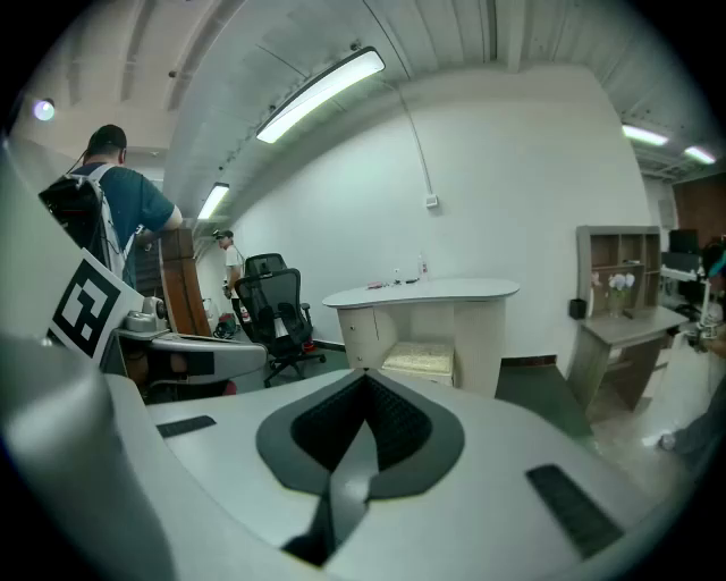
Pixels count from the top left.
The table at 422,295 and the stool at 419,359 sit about 0.3 m from each other.
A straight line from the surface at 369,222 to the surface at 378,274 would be 0.4 m long.
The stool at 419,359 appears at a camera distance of 0.8 m.
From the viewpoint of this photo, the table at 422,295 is 0.9 m away.
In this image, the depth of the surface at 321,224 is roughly 1.6 m.
